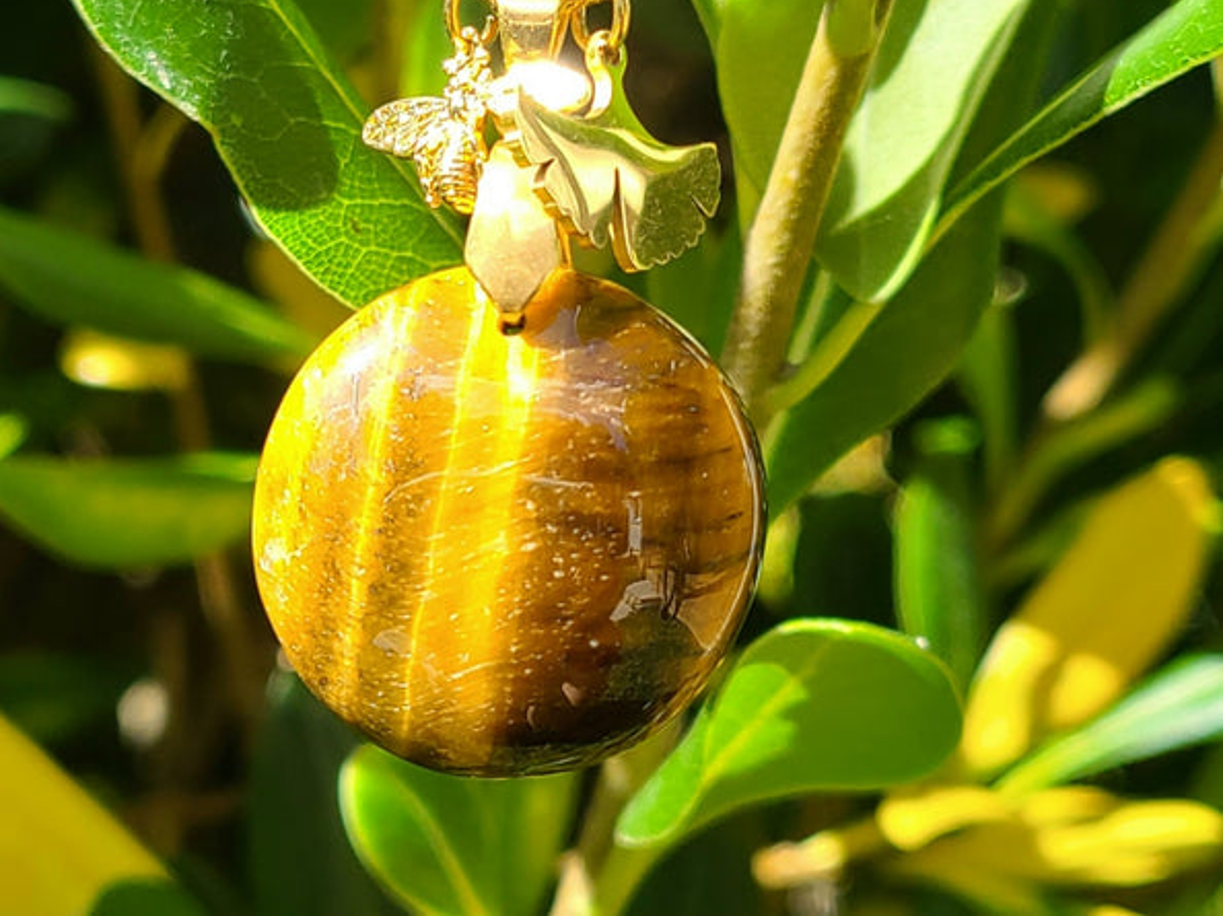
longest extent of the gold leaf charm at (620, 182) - 1.2 centimetres
